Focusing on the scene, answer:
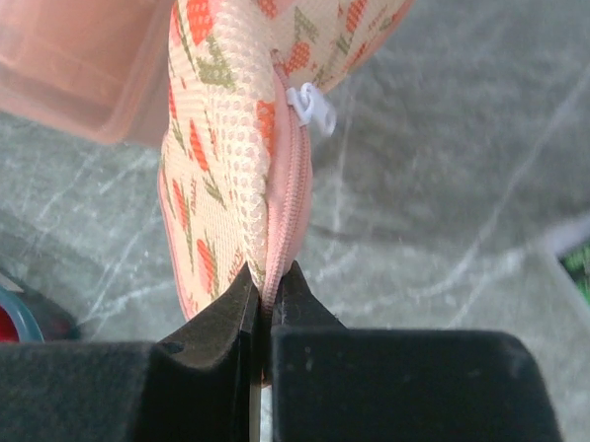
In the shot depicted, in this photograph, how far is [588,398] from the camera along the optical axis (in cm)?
29.8

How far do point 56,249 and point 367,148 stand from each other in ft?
1.261

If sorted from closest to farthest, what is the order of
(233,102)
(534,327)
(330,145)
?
1. (233,102)
2. (534,327)
3. (330,145)

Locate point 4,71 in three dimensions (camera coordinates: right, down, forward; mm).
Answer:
(-183, -94, 265)

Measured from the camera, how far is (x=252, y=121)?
10.4 cm

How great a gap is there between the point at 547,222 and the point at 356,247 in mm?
147

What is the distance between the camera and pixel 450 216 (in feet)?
1.134

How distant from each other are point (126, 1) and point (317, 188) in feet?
0.695

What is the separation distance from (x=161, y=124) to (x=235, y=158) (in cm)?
30.1

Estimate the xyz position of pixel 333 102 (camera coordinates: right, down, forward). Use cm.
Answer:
(3.5, -11.0, 39.4)

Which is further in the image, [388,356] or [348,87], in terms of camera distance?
[348,87]

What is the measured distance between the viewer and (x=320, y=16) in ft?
0.459

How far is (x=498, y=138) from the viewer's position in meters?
0.338

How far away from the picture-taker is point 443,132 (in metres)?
0.355

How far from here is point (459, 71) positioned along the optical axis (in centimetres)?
35.6

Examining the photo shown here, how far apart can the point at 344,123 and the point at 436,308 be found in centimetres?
17.8

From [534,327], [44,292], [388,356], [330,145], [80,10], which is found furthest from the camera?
[44,292]

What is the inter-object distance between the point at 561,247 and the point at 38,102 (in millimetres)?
367

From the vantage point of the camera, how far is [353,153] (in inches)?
15.04

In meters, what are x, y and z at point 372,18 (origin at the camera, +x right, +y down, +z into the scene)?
(0.029, -0.076, 0.160)

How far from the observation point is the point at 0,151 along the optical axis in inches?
22.38

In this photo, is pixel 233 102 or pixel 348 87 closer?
pixel 233 102

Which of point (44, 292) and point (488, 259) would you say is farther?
point (44, 292)
